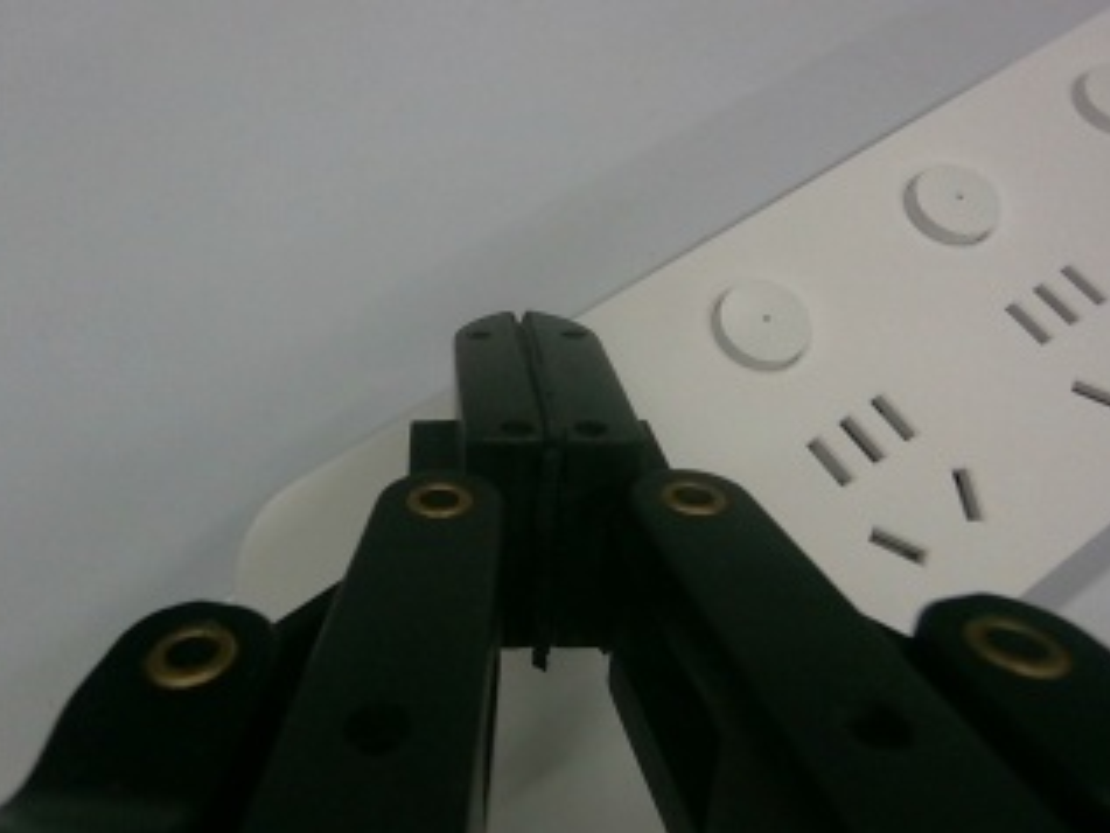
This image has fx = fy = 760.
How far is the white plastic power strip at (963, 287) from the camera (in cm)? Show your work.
Actual span ≈ 7.0 cm
Edges: (879, 142), (1102, 526)
Apparent span = √((1102 - 879)² + (526 - 142)²) = 444 px
Depth = focal length × actual span / apparent span = 760 × 7.0 / 444 = 12.0 cm
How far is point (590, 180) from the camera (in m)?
0.166
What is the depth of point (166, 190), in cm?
16.5
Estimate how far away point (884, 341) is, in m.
0.117
